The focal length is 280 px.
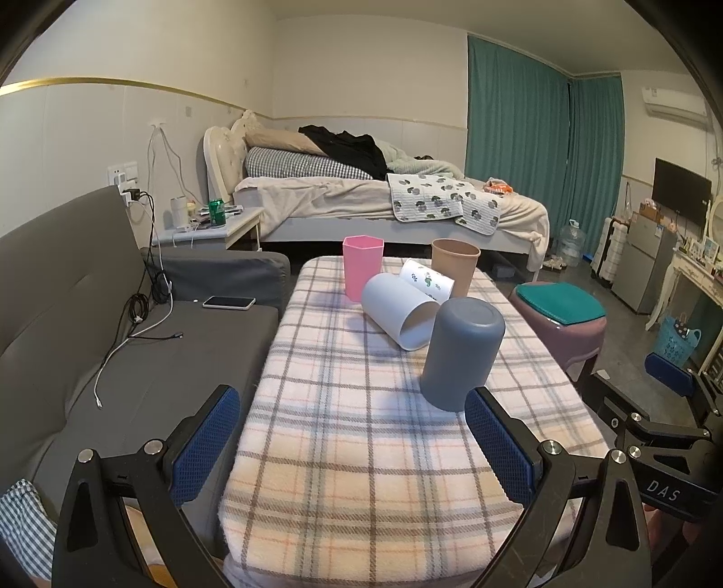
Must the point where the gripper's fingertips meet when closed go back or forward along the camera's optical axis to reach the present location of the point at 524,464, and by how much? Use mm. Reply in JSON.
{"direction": "back", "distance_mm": 72}

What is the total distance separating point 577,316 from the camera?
0.503 m

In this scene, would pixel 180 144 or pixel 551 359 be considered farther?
pixel 180 144

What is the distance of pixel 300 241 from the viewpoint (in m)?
1.510

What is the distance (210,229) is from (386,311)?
0.939 metres

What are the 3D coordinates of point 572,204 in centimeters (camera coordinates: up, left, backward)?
(136.6, -287.7, -256.5)

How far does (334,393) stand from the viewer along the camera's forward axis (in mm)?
282

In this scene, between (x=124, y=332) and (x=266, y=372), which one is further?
(x=124, y=332)

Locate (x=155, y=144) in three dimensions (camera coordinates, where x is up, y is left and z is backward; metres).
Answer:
(0.712, 0.839, -0.815)

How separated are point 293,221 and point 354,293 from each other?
1.155 metres

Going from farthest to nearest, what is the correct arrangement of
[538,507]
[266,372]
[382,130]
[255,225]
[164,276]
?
1. [382,130]
2. [255,225]
3. [164,276]
4. [266,372]
5. [538,507]

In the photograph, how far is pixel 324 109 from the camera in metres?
2.285

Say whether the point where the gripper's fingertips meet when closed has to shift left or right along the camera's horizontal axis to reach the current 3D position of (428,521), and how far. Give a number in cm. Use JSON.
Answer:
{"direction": "right", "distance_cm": 5.9}

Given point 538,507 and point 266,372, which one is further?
point 266,372

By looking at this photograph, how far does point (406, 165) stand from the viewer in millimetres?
1715

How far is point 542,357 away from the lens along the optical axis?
323mm

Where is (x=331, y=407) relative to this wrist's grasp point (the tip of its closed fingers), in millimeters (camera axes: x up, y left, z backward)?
(-62, 19, -135)

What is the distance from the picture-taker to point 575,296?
58.8 centimetres

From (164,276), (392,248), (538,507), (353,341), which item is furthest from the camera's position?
(392,248)

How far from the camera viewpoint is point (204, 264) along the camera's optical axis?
30.91 inches

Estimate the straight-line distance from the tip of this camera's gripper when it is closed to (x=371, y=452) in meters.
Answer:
0.129

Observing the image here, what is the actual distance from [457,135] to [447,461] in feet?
10.387

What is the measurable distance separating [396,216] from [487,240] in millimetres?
579

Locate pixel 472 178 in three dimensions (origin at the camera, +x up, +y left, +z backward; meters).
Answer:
(1.476, -1.373, -2.665)

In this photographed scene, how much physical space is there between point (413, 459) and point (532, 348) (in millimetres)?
256

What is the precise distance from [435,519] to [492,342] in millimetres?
156

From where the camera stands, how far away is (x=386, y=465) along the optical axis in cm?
20.9
